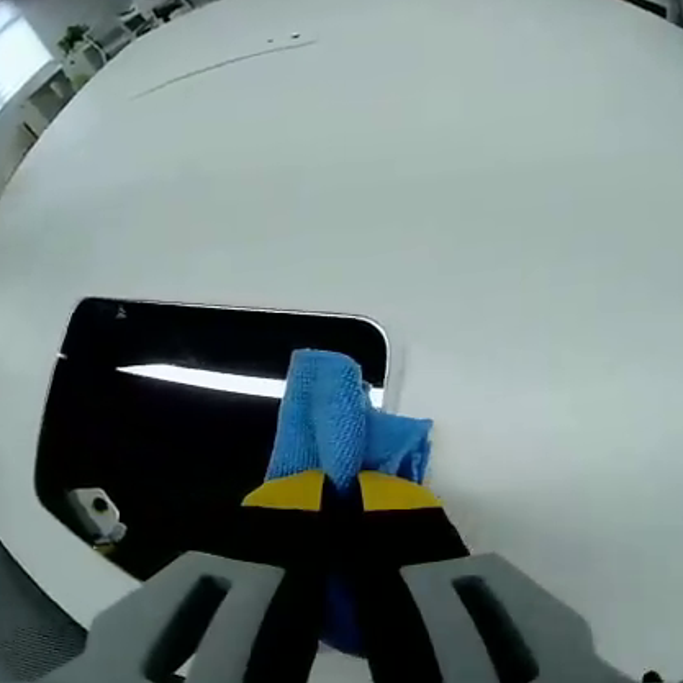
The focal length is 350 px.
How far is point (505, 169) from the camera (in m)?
0.158
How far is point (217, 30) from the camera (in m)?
0.394
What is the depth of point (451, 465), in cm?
11.6
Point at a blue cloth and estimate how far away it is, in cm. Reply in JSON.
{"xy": [330, 426], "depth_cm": 10.4}
